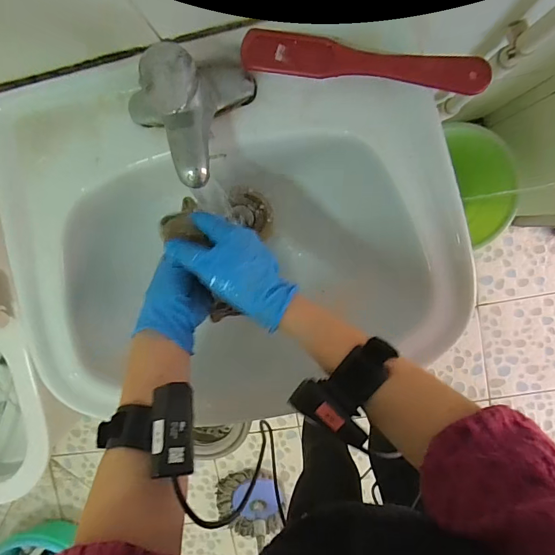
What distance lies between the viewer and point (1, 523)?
1324 mm

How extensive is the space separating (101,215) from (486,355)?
111.0cm

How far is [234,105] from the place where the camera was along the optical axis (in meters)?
0.39

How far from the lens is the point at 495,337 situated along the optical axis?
1.11 m

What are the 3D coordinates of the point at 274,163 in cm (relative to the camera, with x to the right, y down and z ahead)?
(-0.4, -14.0, 47.4)

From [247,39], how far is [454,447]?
15.18 inches

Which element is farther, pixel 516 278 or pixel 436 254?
pixel 516 278

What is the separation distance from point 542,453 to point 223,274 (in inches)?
10.74

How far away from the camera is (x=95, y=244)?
1.454ft

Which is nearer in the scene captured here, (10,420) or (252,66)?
(252,66)

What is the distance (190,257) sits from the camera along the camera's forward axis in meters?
0.36

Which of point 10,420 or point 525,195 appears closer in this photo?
point 525,195

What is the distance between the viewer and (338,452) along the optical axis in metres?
0.73

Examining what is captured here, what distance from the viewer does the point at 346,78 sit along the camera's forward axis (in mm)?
371

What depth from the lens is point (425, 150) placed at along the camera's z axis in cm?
37.2

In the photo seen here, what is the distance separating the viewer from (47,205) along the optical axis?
417 millimetres

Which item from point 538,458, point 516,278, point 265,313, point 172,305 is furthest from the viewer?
point 516,278

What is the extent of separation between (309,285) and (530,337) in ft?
3.02

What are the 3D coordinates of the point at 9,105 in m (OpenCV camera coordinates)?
(-0.274, -0.176, 0.397)

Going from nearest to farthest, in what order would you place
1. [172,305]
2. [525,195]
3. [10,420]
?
[172,305] < [525,195] < [10,420]

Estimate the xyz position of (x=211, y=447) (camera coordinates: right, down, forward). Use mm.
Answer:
(-161, 415, 949)

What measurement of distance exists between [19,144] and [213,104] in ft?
0.70

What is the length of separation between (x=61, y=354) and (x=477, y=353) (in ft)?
3.61
